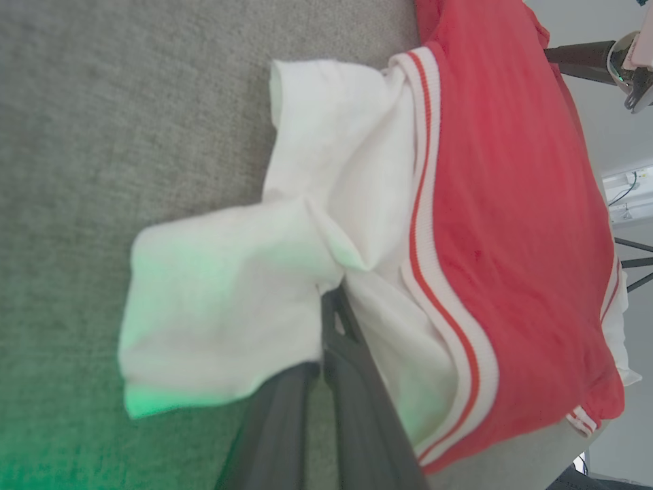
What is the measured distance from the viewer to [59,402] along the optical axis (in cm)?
5.8

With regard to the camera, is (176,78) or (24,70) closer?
(24,70)

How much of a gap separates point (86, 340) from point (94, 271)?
0.013m

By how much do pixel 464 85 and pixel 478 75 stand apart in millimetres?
15

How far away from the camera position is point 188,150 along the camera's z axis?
7.6 centimetres

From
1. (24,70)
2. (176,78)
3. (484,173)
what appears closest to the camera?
(24,70)

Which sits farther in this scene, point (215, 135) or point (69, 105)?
point (215, 135)

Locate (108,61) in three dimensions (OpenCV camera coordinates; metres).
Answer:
(-0.043, -0.036, 0.063)

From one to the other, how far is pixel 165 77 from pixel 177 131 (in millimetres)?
12

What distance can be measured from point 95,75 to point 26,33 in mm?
12

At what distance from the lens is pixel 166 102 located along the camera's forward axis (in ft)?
0.238

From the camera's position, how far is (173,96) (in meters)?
0.074

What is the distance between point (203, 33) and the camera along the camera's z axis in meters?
0.079

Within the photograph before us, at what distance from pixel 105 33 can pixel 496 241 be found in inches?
5.84

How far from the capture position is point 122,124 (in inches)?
2.59

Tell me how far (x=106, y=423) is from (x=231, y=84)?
0.080 metres

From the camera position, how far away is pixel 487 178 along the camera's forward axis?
0.469ft

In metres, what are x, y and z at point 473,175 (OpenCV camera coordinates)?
(0.060, -0.029, 0.137)

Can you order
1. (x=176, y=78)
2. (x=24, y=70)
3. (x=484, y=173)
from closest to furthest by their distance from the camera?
(x=24, y=70)
(x=176, y=78)
(x=484, y=173)

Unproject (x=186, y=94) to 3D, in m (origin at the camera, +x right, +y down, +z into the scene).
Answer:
(-0.033, -0.035, 0.076)

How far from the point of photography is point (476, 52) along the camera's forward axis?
147mm

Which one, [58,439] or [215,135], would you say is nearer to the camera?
[58,439]

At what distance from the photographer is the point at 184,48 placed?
0.248 feet
